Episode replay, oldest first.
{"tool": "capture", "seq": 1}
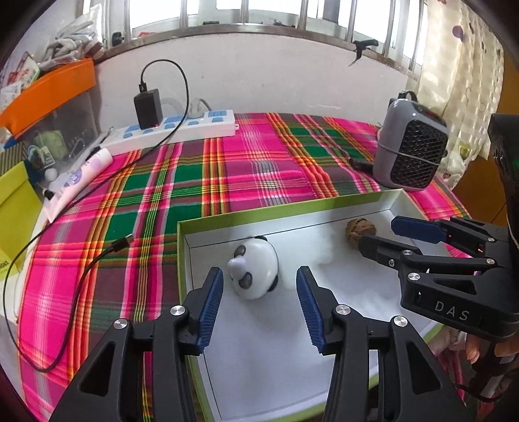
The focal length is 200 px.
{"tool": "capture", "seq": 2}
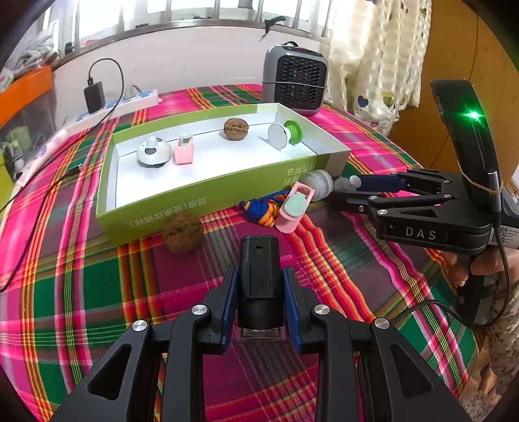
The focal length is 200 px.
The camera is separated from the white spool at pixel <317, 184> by 0.166 metres.
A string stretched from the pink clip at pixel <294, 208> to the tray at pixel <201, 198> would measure 0.067 metres.
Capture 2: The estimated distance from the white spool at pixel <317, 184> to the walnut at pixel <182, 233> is 0.116 metres.
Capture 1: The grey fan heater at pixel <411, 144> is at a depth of 0.186 metres.
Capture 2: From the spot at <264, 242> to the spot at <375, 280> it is 0.095 metres.
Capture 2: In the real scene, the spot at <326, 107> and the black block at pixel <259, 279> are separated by 0.467 metres, point to point.
